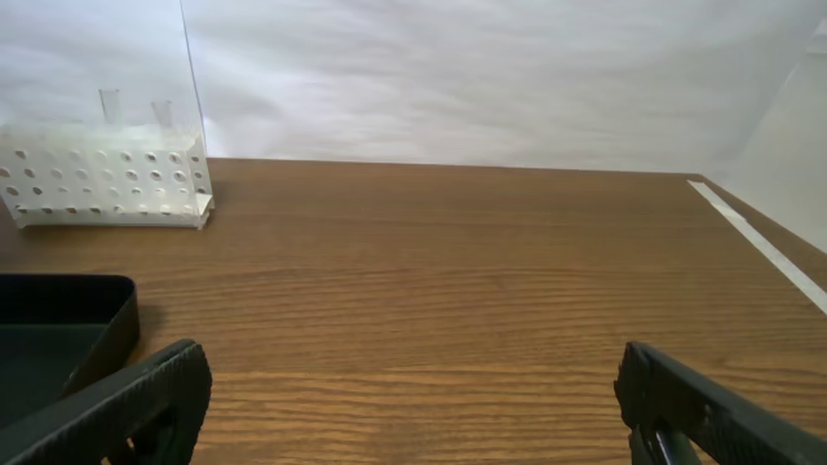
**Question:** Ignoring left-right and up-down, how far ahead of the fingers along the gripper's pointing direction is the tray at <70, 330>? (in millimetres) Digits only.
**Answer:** 136

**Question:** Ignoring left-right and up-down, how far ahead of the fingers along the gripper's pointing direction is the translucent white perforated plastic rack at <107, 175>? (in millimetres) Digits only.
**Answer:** 284

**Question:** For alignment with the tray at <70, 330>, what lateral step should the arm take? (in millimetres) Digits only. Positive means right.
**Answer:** -265

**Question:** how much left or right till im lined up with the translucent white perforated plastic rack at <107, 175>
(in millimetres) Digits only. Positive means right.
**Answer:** -316

